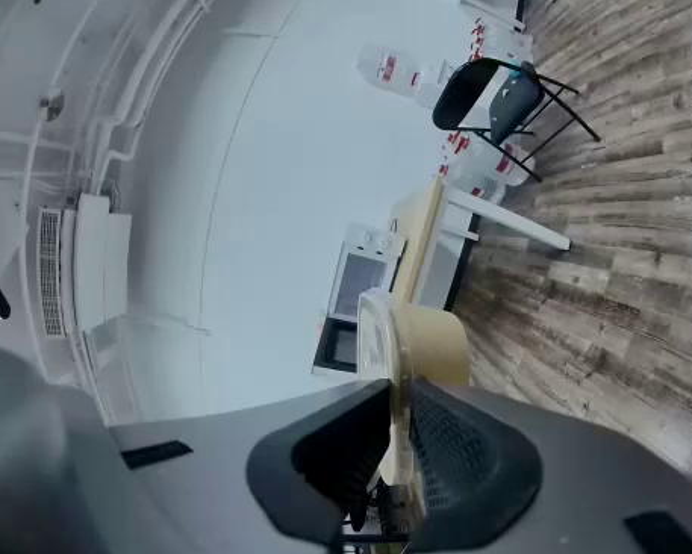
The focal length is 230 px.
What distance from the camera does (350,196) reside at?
1.66 meters

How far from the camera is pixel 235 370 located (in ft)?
6.75

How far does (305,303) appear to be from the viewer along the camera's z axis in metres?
1.86

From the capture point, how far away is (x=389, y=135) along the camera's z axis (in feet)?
5.03

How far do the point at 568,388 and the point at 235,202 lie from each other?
2.33 m

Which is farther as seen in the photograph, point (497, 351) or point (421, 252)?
point (497, 351)

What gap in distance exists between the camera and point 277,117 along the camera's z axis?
1568mm

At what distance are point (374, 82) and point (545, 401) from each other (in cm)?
229.3

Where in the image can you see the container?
(424, 342)

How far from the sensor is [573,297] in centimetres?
67.6

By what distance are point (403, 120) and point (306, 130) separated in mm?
745

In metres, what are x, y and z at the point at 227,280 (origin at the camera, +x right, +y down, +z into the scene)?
(-0.976, 0.036, 1.872)

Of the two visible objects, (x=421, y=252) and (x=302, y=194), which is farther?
(x=302, y=194)

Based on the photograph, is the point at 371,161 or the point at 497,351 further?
the point at 371,161

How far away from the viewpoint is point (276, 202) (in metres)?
1.71

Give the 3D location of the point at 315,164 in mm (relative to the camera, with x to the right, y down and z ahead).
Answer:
(-251, -833, 1627)

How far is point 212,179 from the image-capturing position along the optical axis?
67.19 inches

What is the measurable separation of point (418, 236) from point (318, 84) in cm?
162.5
